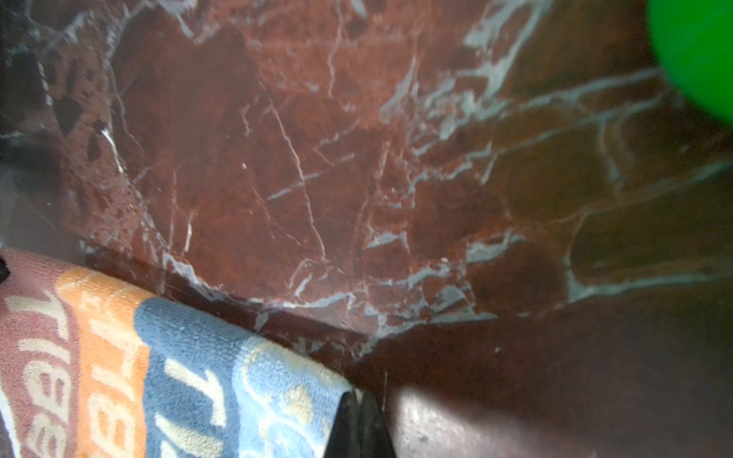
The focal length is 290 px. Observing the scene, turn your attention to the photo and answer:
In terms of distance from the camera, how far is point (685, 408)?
83mm

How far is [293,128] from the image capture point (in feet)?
0.396

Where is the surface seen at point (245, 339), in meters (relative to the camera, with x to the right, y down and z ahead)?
(-0.050, 0.043, 0.115)

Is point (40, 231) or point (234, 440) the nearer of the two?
point (234, 440)

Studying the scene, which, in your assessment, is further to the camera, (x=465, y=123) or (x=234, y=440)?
(x=234, y=440)

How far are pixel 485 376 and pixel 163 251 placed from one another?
0.162m

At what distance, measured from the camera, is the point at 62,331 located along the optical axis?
0.550 ft

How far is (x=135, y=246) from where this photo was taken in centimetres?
15.7

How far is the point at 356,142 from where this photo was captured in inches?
4.40

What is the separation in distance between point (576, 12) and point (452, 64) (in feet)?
0.115

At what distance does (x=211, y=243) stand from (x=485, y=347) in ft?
0.418

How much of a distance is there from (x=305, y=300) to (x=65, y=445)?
0.724ft

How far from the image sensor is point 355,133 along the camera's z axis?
0.112 m

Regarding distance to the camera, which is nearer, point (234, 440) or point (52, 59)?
point (234, 440)

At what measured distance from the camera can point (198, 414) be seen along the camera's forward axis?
130 millimetres

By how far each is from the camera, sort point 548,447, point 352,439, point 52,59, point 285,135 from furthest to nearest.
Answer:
1. point 52,59
2. point 285,135
3. point 548,447
4. point 352,439

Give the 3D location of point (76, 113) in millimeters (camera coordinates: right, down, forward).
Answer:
(-176, -65, 169)

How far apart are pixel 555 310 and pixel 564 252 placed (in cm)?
1.7

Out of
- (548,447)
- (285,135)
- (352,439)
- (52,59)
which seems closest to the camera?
(352,439)

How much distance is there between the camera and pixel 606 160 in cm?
8.7

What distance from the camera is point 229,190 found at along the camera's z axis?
133 millimetres

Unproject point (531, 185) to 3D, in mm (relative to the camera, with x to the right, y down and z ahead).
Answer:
(52, -13, 93)

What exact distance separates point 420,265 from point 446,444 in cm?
6.2
